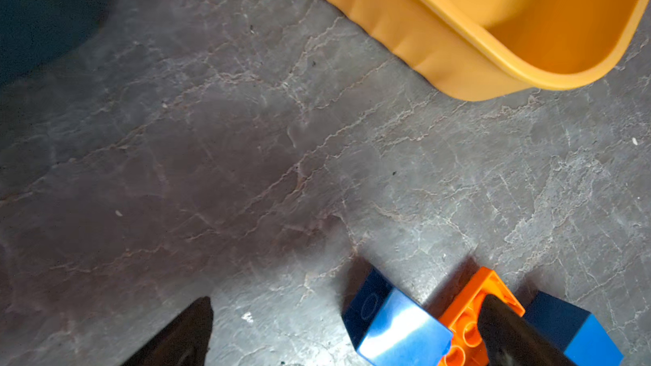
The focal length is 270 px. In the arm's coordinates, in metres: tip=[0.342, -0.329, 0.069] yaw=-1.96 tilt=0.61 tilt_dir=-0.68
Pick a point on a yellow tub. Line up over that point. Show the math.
Yellow tub: at (507, 4)
Spot straight below the gripper: (322, 268)
Gap right in the image ≈ 0.127 m
Gap up in the image ≈ 0.160 m
Image right, in the arm's axes = (cos(yaw), sin(yaw)) = (cos(-1.96), sin(-1.96)) = (-0.379, -0.925)
Image up, in the arm's axes = (-sin(yaw), cos(yaw)) = (0.925, -0.379)
Move = gap right * image right + gap up * image up = 0.127 * (-0.379, -0.925) + 0.160 * (0.925, -0.379) = (0.100, -0.178) m
Goal = tip + move = (0.342, -0.329) + (0.100, -0.178) = (0.442, -0.507) m
Length of the move = sqrt(0.100^2 + (-0.178)^2) = 0.204 m
Already lined up (within 0.02 m)? 0.204 >= 0.02, so no
